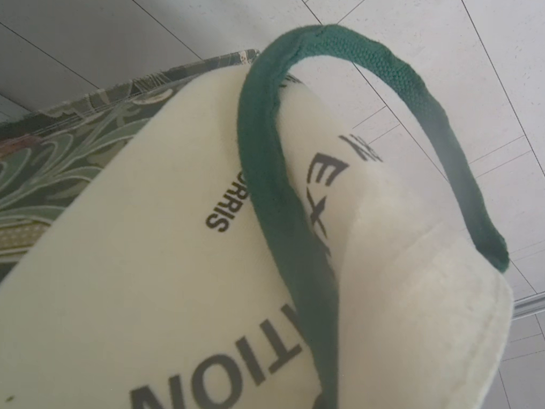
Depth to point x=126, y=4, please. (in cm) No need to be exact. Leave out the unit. 40
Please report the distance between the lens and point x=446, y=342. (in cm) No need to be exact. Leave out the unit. 7
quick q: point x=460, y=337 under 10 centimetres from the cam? yes
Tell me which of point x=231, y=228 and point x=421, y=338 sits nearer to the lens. point x=421, y=338
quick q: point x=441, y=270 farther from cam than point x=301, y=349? no
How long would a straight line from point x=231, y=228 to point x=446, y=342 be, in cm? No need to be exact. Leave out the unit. 8
